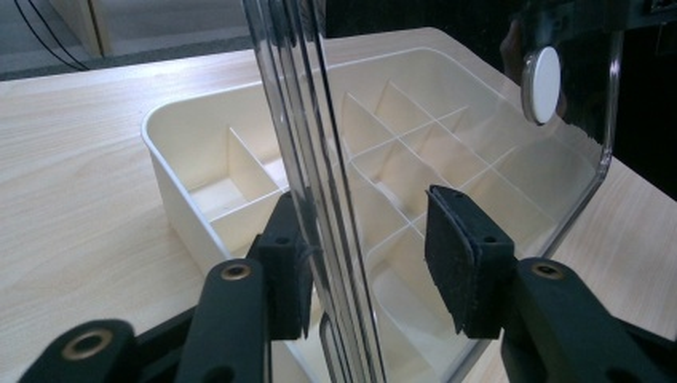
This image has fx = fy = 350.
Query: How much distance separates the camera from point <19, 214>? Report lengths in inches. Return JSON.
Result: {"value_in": 8.3}
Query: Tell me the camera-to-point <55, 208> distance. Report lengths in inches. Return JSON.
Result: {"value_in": 8.6}
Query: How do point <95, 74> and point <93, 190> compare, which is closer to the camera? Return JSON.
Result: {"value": "point <93, 190>"}
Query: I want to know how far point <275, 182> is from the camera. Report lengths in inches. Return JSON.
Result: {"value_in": 8.5}
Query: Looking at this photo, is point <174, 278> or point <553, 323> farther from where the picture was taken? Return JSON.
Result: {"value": "point <174, 278>"}
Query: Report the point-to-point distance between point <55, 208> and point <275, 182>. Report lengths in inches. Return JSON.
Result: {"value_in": 5.6}
